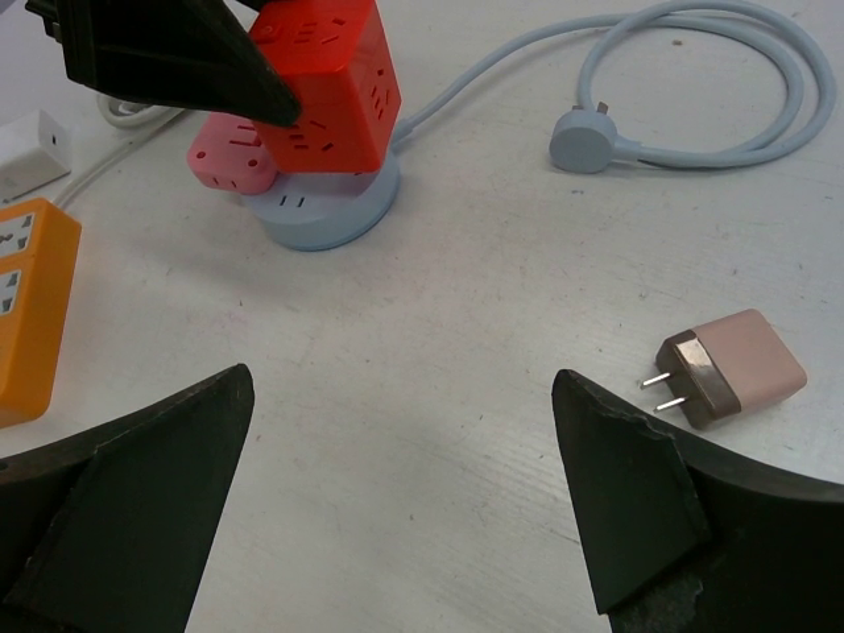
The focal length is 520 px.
Question: Rotate the picture so its left edge becomes the top. Is the plug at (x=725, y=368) now below or above the red cube socket?
Answer: below

Question: From the camera's view, which side of the plug faces away from the red cube socket, left or right, so a sideways reach there won't hit the red cube socket?
Answer: right

Question: In pixel coordinates with the origin at the top-left and y increasing downward, which has the larger y value: the red cube socket or the plug?
Answer: the plug

Question: If a scanner read this picture from top to bottom, which of the plug or the red cube socket would get scanned first?
Answer: the red cube socket

